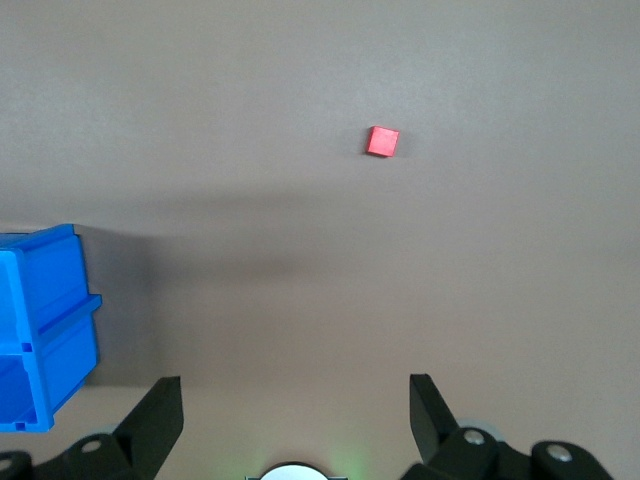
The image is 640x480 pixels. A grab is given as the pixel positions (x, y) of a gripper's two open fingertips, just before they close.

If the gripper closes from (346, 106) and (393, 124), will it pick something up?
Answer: No

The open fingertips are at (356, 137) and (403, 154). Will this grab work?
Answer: Yes

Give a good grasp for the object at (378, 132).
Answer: [[362, 136], [400, 147]]

